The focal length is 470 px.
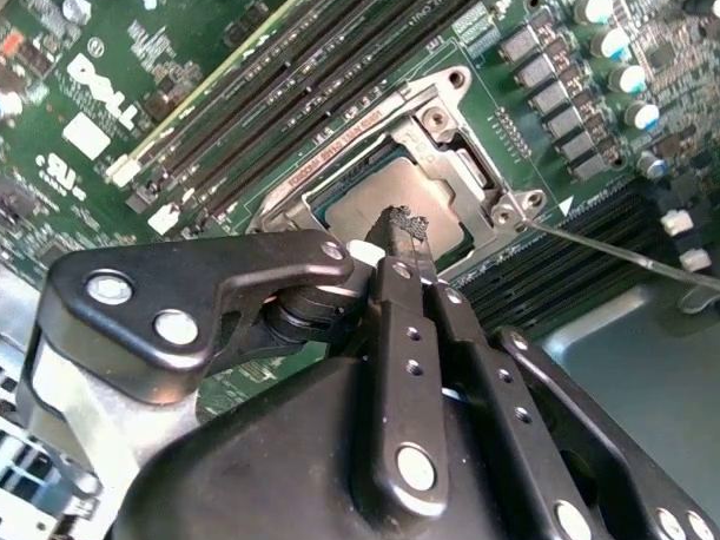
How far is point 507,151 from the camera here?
17.0 centimetres

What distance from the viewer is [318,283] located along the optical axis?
10.7 cm

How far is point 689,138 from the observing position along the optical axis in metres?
0.167

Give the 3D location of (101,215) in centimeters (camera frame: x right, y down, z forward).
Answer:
(-10.2, -2.2, 18.4)

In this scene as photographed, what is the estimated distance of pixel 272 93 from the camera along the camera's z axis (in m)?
0.156

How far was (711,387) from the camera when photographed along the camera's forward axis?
0.521 feet

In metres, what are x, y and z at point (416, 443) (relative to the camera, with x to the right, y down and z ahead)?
(0.008, 0.025, 0.067)

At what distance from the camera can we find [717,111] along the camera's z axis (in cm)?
16.2

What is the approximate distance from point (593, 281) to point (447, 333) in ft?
0.393

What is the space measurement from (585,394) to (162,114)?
157 millimetres

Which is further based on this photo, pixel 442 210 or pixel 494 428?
pixel 442 210

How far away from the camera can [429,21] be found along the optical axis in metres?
0.145

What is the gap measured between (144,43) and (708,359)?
22.4cm

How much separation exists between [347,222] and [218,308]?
101 millimetres

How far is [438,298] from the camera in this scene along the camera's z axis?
12.2cm

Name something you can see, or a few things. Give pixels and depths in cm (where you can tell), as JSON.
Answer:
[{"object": "cpu cover", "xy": [451, 111], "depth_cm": 15.9}, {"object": "thin metal locking lever", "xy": [634, 256]}]

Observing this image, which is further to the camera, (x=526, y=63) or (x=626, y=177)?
(x=626, y=177)
